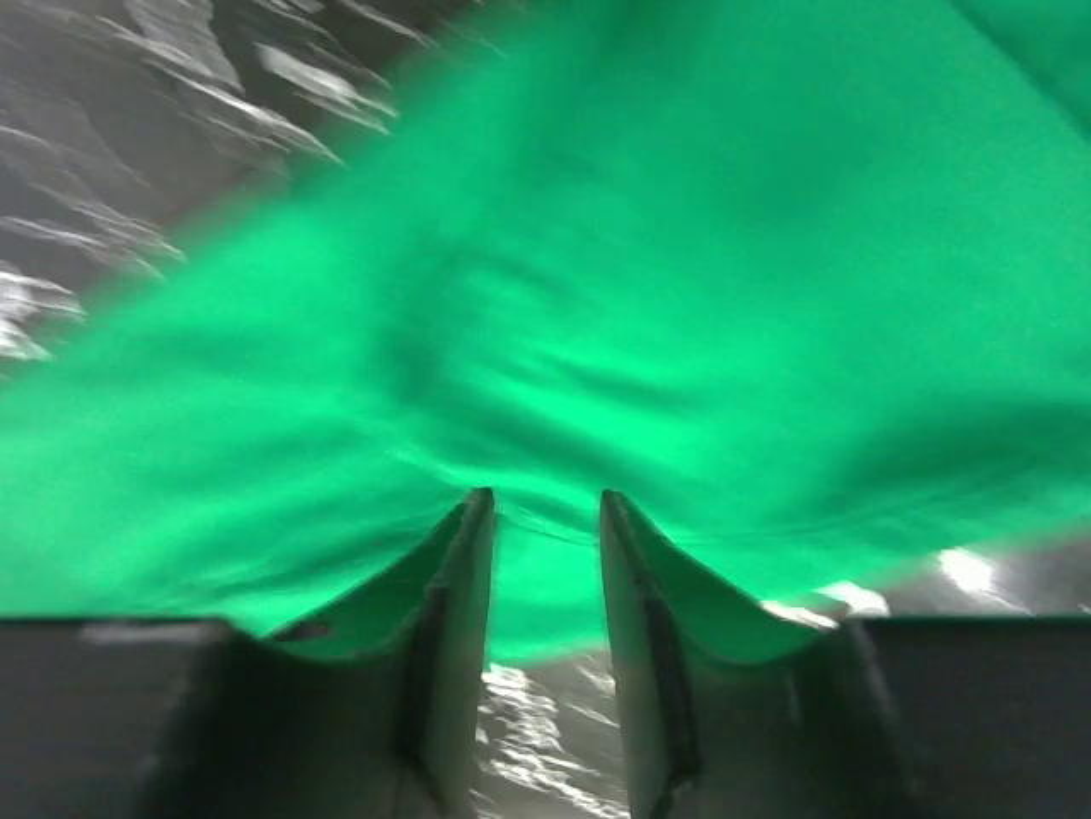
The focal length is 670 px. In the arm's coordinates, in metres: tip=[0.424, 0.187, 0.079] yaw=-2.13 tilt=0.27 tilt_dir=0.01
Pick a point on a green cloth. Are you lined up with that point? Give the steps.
Green cloth: at (733, 263)
Where the gripper would land: (576, 360)
Error right in the image ~ 0.040 m
Error up in the image ~ 0.032 m
Image right, in the arm's axes = (cos(yaw), sin(yaw)) = (cos(-2.13), sin(-2.13)) = (-0.531, -0.848)
Image up, in the arm's axes = (-sin(yaw), cos(yaw)) = (0.848, -0.531)
Move = error right * image right + error up * image up = 0.040 * (-0.531, -0.848) + 0.032 * (0.848, -0.531) = (0.006, -0.051) m
Goal = tip + move = (0.424, 0.187) + (0.006, -0.051) = (0.430, 0.136) m
Length of the move = sqrt(0.006**2 + (-0.051)**2) = 0.051 m
Lined up (within 0.02 m)? 0.051 >= 0.02, so no
